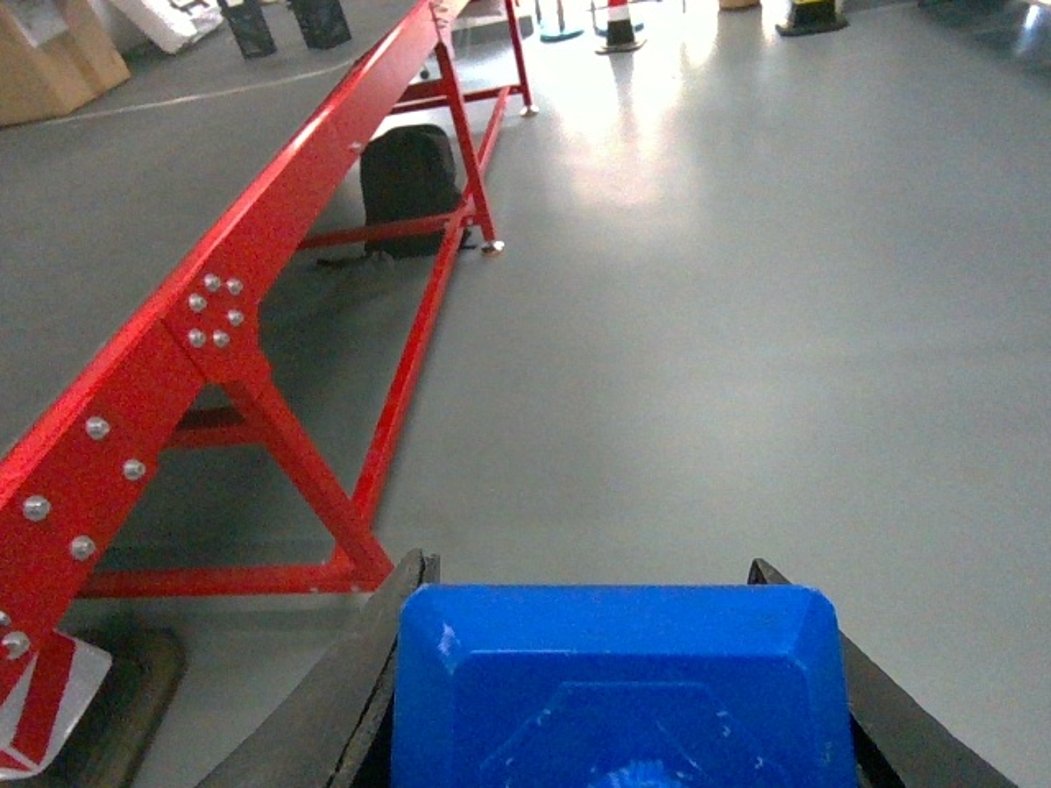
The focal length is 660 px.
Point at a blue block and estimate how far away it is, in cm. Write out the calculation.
Location: (582, 685)
Edge pixels: (396, 687), (844, 687)
Span in the image = 844 - 396 = 448 px
Physical span ≈ 4.4 cm
Depth = focal length × physical span / span in the image = 660 × 4.4 / 448 = 6.5 cm
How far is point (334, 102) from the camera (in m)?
1.134
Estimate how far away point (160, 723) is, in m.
1.210
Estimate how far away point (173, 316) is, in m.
0.688
